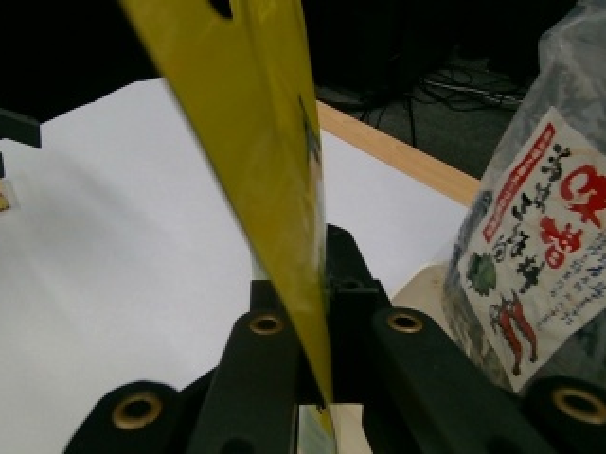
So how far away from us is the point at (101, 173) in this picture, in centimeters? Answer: It's about 49.8 cm away.
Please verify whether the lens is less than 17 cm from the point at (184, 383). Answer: No
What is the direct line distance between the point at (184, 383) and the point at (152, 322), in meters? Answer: It comes to 0.067 m.
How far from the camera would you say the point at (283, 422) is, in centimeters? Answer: 5.1 cm, roughly.
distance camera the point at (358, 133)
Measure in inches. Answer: I'd say 23.0 in.
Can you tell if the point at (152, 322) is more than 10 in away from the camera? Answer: Yes
